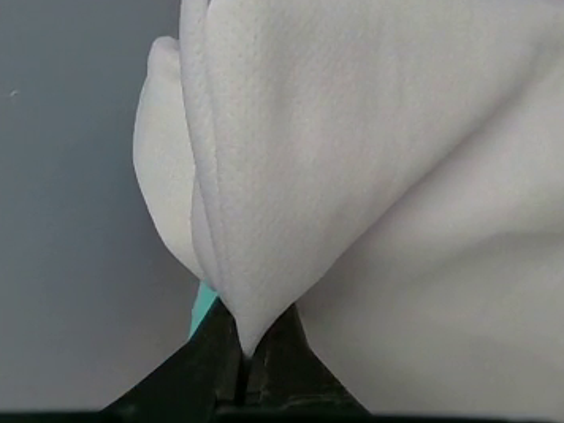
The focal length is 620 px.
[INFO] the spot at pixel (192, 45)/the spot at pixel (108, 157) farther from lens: the spot at pixel (108, 157)
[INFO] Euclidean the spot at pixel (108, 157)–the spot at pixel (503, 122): 262 mm
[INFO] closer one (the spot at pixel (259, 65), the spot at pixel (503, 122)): the spot at pixel (259, 65)
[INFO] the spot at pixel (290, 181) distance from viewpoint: 116 mm
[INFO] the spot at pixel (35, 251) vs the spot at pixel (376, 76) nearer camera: the spot at pixel (376, 76)
